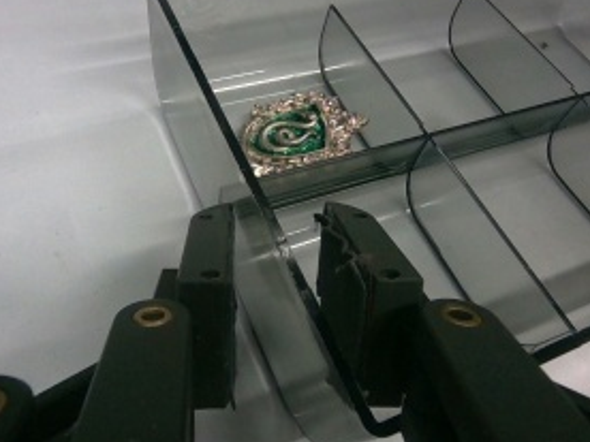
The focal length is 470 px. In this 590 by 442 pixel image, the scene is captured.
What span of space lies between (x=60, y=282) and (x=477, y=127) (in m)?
0.12

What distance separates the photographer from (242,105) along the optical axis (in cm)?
15.9

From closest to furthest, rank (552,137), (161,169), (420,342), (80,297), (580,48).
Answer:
(420,342)
(80,297)
(161,169)
(552,137)
(580,48)

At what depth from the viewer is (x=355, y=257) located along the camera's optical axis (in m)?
0.08

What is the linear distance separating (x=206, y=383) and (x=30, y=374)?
2.26 inches

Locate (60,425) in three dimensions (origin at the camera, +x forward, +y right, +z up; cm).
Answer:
(5.7, -3.1, -2.7)

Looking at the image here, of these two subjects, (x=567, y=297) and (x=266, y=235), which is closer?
(x=266, y=235)

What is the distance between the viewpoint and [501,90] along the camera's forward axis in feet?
0.60

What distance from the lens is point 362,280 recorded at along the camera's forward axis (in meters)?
0.07

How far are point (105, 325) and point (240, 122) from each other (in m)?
0.08

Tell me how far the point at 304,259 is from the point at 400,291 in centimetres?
6.3

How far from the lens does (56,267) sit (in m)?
0.12

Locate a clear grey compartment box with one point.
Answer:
(464, 133)

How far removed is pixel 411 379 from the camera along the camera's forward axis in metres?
0.07

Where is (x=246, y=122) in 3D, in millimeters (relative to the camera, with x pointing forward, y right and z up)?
(149, -16, 32)

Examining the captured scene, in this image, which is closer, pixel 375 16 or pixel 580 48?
pixel 375 16

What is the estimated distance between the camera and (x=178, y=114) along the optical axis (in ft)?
0.40

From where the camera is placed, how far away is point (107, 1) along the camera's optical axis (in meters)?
0.18
